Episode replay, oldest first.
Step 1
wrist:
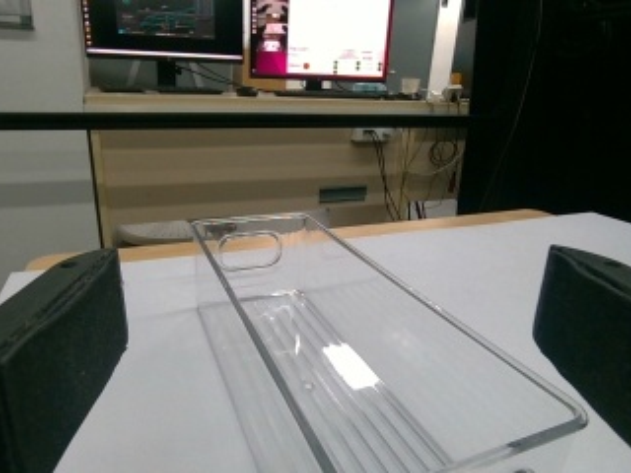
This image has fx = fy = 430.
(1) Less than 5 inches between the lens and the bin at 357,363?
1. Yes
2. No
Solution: 2
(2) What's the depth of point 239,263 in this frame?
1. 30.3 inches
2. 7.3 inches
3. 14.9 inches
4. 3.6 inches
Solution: 3
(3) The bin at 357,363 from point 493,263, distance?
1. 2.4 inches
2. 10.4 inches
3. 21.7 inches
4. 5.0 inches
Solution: 2
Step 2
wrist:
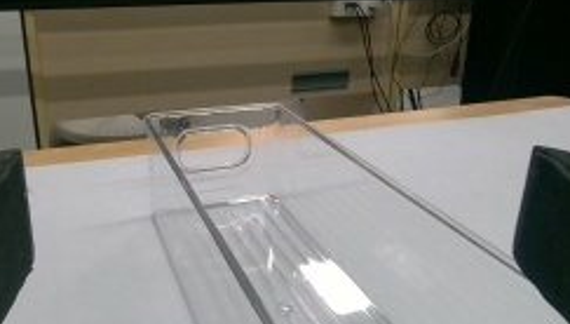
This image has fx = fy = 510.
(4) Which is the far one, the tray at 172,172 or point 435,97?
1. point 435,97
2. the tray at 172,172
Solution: 1
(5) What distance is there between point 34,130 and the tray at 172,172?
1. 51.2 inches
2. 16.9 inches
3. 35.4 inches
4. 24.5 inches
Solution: 1
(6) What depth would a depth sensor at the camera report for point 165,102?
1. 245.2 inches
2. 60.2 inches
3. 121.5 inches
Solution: 2
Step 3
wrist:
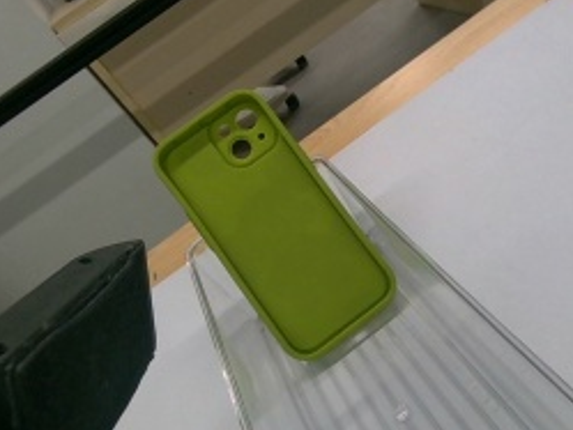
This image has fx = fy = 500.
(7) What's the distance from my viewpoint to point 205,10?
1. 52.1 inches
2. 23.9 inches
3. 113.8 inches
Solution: 1
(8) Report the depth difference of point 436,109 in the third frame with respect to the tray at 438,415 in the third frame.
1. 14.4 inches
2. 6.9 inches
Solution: 2
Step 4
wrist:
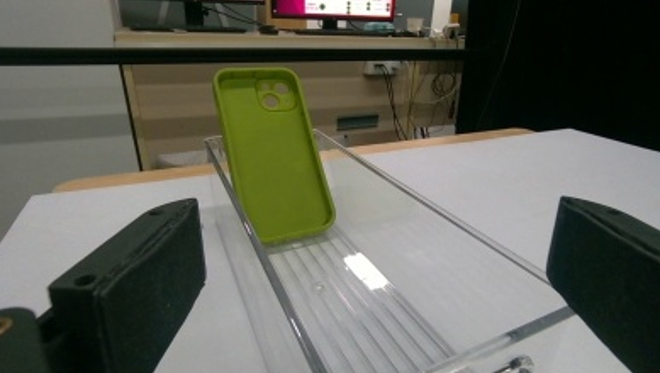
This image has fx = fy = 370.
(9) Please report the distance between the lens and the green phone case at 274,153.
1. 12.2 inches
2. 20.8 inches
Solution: 1
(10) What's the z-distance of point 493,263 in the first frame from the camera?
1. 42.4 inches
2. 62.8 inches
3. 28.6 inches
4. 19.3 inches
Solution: 4
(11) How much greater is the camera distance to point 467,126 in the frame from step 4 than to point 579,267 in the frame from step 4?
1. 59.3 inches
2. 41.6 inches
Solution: 1
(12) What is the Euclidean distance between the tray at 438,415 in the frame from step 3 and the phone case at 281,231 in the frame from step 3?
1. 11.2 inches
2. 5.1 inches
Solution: 2
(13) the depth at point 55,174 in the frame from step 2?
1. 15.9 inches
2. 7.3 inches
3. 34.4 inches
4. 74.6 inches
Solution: 1
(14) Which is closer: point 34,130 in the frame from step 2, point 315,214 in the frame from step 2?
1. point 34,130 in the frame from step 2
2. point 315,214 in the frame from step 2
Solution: 2
